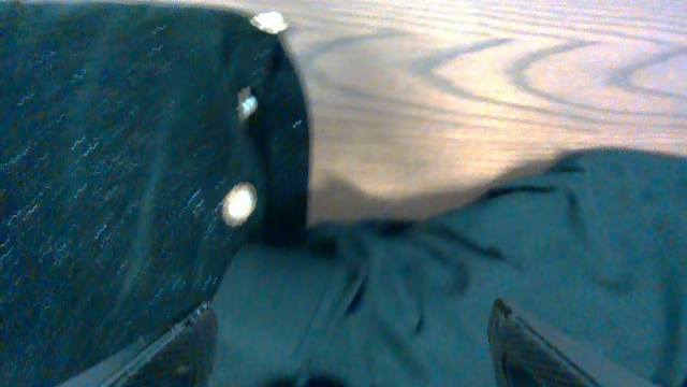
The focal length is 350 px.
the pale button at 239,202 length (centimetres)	2.8
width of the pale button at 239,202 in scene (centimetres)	1.9
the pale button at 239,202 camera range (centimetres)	22.3
